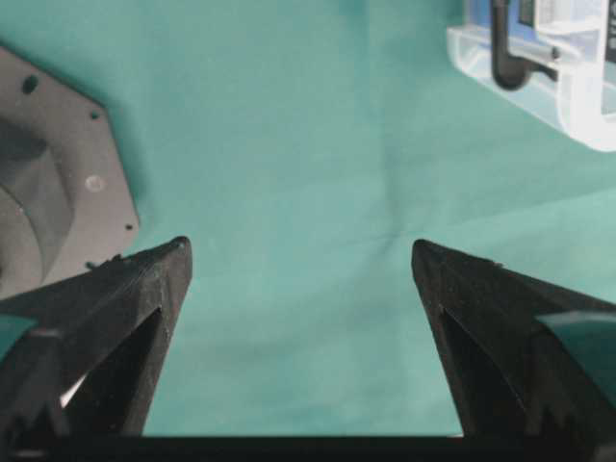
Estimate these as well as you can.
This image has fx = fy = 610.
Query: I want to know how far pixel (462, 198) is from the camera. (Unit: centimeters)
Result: 47.9
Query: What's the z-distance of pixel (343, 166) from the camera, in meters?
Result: 0.450
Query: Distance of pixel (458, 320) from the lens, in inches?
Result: 5.2
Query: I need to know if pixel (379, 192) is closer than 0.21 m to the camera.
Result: No
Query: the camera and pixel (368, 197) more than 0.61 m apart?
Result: No
